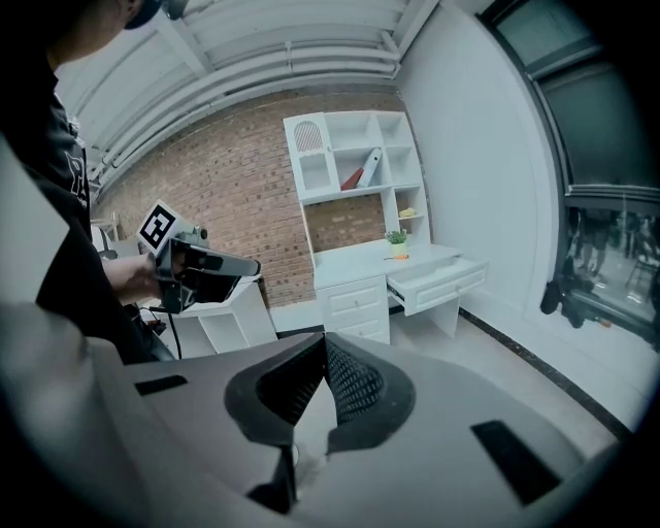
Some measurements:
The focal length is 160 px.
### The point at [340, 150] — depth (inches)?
Maybe 39.6 inches.

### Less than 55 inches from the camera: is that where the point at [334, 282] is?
Yes.

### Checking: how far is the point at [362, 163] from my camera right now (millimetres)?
Looks like 1242 millimetres.

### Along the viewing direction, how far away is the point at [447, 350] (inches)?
It's 36.4 inches away.

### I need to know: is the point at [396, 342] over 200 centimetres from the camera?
No.

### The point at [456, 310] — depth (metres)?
The camera is 0.968 metres from the point at [456, 310].

